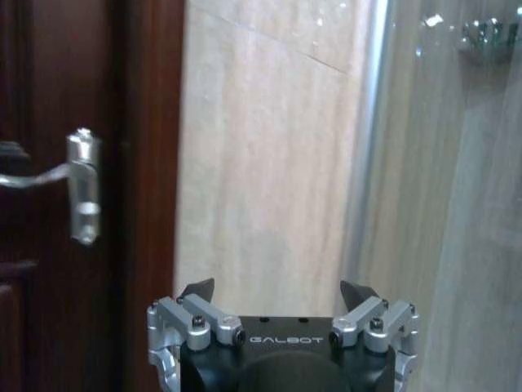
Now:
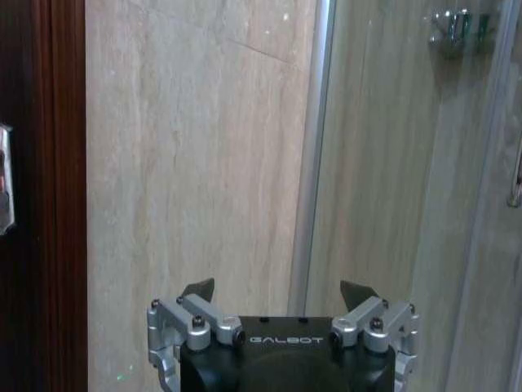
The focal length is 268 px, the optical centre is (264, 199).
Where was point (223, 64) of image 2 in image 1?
[292, 76]
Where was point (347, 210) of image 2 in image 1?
[401, 218]
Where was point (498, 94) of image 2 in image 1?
out of view
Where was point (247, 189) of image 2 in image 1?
[307, 197]
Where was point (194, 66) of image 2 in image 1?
[269, 78]
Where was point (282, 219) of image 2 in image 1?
[334, 226]
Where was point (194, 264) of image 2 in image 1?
[261, 271]
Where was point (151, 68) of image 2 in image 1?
[233, 80]
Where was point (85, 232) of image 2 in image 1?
[174, 243]
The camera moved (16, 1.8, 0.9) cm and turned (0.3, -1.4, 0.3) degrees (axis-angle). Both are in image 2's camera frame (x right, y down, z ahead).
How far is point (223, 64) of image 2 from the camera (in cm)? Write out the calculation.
Same point in image 1: (292, 76)
Lens distortion: small, but non-square pixels can throw off triangulation
Estimated depth ≈ 56.3 cm
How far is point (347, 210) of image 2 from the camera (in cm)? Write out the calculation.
Same point in image 1: (401, 218)
Lens distortion: small
With the camera's turn undone = (401, 218) rotated by (-0.3, 1.4, -0.3) degrees = (410, 219)
Disparity in x = 410 - 347 = 63 px
Pixels from centre = 410 - 264 = 146 px
Depth = (focal length × move right - pixels from centre × move ahead) / disparity = (268 × 16 - 146 × 0.9) / 63 = (4288 - 131.4) / 63 = 4156.6 / 63 = 66.0 cm
